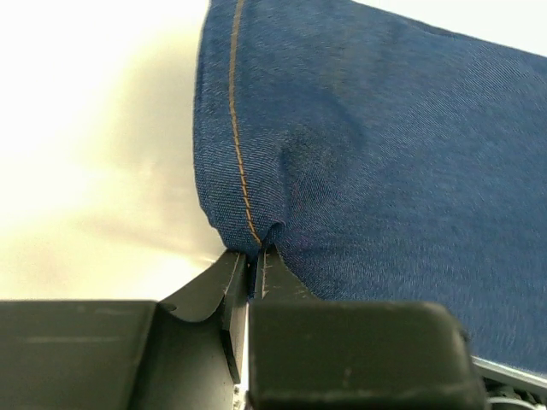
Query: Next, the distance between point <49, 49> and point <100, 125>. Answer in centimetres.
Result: about 7.5cm
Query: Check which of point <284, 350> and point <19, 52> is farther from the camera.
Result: point <19, 52>
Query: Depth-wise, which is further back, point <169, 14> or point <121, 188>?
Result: point <121, 188>
